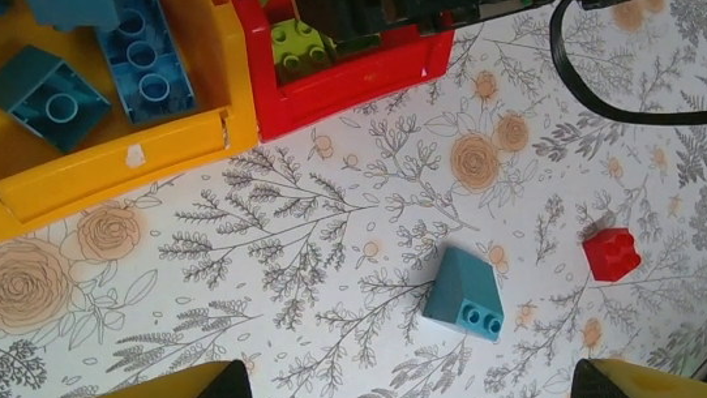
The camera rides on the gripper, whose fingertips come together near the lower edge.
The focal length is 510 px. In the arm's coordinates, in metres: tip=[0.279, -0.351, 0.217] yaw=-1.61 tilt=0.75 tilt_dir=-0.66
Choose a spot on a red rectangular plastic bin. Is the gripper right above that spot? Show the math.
Red rectangular plastic bin: pixel (408, 59)
Going straight down, the gripper lands at: (232, 311)
Gap right in the image: about 0.084 m
Gap up in the image: about 0.137 m
Image right, in the arm's axes = (cos(yaw), sin(yaw)) = (cos(-1.61), sin(-1.61)) = (-0.039, -0.999)
Image up, in the arm's axes = (-sin(yaw), cos(yaw)) = (0.999, -0.039)
Move = gap right * image right + gap up * image up = 0.084 * (-0.039, -0.999) + 0.137 * (0.999, -0.039) = (0.134, -0.089) m
Target = tip + move = (0.279, -0.351) + (0.134, -0.089) = (0.413, -0.440) m
Distance to move = sqrt(0.134^2 + (-0.089)^2) = 0.161 m
Lined up (within 0.02 m)? 0.161 >= 0.02, so no
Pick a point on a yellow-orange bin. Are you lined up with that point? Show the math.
Yellow-orange bin: pixel (35, 184)
Going straight down, the gripper lands at: (232, 311)
Gap right in the image: about -0.083 m
Gap up in the image: about 0.056 m
Image right, in the arm's axes = (cos(yaw), sin(yaw)) = (cos(-1.61), sin(-1.61)) = (-0.039, -0.999)
Image up, in the arm's axes = (-sin(yaw), cos(yaw)) = (0.999, -0.039)
Move = gap right * image right + gap up * image up = -0.083 * (-0.039, -0.999) + 0.056 * (0.999, -0.039) = (0.059, 0.081) m
Target = tip + move = (0.279, -0.351) + (0.059, 0.081) = (0.338, -0.270) m
Distance to move = sqrt(0.059^2 + 0.081^2) = 0.100 m
Lined up (within 0.02 m)? 0.100 >= 0.02, so no
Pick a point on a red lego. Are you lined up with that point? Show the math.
Red lego: pixel (612, 255)
Going straight down, the gripper lands at: (232, 311)
Gap right in the image: about 0.264 m
Gap up in the image: about 0.029 m
Image right, in the arm's axes = (cos(yaw), sin(yaw)) = (cos(-1.61), sin(-1.61)) = (-0.039, -0.999)
Image up, in the arm's axes = (-sin(yaw), cos(yaw)) = (0.999, -0.039)
Move = gap right * image right + gap up * image up = 0.264 * (-0.039, -0.999) + 0.029 * (0.999, -0.039) = (0.019, -0.265) m
Target = tip + move = (0.279, -0.351) + (0.019, -0.265) = (0.298, -0.616) m
Distance to move = sqrt(0.019^2 + (-0.265)^2) = 0.266 m
Lined up (within 0.02 m)? 0.266 >= 0.02, so no
